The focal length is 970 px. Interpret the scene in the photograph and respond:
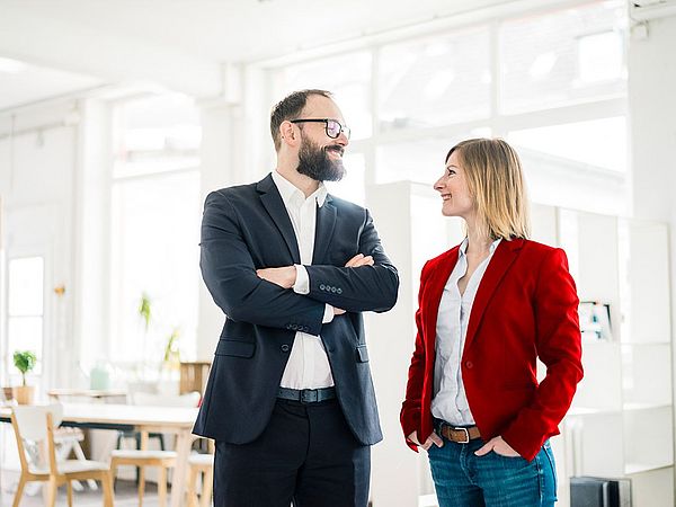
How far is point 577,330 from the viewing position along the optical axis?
2303 mm

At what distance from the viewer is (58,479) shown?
5.37 m

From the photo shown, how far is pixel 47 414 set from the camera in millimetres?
5387

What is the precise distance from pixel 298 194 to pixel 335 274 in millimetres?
270

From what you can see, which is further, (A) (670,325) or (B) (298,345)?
(A) (670,325)

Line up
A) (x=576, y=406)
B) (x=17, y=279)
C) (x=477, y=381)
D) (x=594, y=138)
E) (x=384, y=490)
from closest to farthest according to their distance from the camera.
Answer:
(x=477, y=381) → (x=384, y=490) → (x=576, y=406) → (x=594, y=138) → (x=17, y=279)

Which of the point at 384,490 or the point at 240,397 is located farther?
the point at 384,490

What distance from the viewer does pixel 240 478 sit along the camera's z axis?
2383 millimetres

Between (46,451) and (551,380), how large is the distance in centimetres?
405

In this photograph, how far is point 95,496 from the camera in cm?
730

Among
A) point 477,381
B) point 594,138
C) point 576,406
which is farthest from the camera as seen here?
point 594,138

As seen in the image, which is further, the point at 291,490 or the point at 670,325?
the point at 670,325

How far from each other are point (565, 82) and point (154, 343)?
420cm

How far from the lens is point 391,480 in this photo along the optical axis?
4.03 metres

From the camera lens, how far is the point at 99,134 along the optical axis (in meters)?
8.78

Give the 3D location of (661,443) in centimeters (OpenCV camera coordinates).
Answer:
(176, 103, 527)

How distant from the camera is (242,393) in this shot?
238cm

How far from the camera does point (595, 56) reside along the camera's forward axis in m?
6.00

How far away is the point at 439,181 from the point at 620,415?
2.84 meters

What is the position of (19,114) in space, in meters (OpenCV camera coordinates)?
(-3.06, -1.34, 9.32)

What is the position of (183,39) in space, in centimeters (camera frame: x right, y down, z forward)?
(-110, -152, 691)

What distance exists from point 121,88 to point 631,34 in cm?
450

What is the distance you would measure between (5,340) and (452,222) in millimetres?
6024
